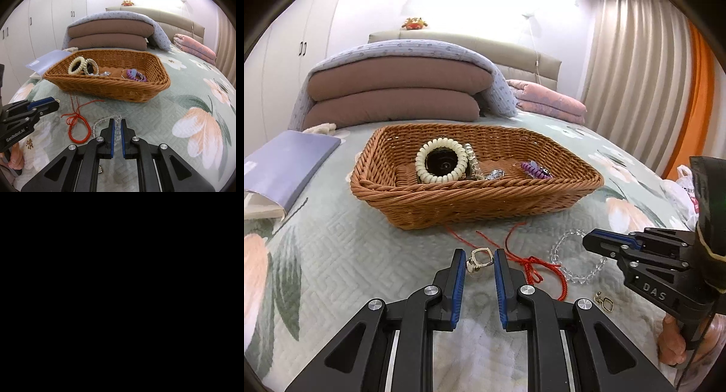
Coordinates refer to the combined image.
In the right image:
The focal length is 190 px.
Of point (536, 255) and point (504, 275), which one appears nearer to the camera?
point (504, 275)

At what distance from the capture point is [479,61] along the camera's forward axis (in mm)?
487

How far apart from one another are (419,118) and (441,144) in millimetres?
428

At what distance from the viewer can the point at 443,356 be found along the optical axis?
9.3cm

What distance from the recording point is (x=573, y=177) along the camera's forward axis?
251 mm

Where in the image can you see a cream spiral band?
(441, 162)

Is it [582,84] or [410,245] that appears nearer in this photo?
[410,245]

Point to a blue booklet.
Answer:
[289, 166]

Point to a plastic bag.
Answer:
(681,187)

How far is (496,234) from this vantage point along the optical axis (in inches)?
7.47

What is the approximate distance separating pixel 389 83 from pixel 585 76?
2325mm

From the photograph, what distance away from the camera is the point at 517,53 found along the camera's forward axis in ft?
4.283

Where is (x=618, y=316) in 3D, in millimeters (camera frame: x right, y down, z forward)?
(136, 109, 121)

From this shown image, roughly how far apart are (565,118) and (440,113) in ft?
3.659

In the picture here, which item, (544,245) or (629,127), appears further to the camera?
(629,127)

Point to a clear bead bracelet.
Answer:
(575, 259)

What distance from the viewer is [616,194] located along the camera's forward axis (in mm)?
333

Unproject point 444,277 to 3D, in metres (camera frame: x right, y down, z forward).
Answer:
(-0.020, 0.039, 0.095)

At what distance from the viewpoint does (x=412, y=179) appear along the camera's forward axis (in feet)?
0.764

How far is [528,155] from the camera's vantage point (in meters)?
0.335

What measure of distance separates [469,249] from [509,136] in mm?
231

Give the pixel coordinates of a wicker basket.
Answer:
(431, 208)

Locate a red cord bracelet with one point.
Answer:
[542,268]
